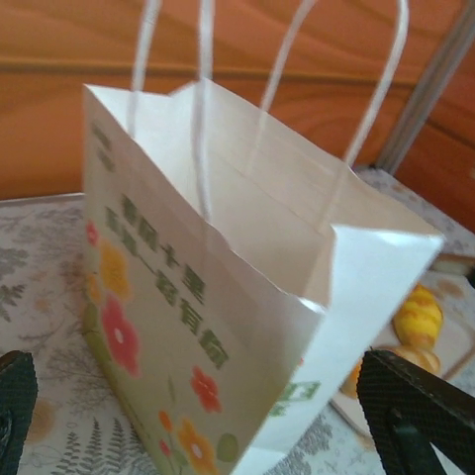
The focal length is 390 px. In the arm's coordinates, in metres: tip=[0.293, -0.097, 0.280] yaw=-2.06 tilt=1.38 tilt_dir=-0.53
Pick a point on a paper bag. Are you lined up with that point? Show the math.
Paper bag: pixel (222, 284)
Where the gripper would land if it went straight down: below the picture
Error right in the picture ≈ 0.018 m
Error up in the picture ≈ 0.066 m
Picture right, in the arm's axes = (cos(yaw), sin(yaw)) = (cos(-2.06), sin(-2.06)) = (-0.470, -0.883)
Picture up, in the arm's axes = (-sin(yaw), cos(yaw)) = (0.883, -0.470)
Move = error right · picture right + error up · picture up = 0.018 · (-0.470, -0.883) + 0.066 · (0.883, -0.470) = (0.050, -0.047) m
Goal = tip + move = (0.293, -0.097) + (0.050, -0.047) = (0.343, -0.144) m
Length of the move = √(0.050² + (-0.047)²) = 0.069 m
Lined up (within 0.02 m)? 0.069 ≥ 0.02, so no
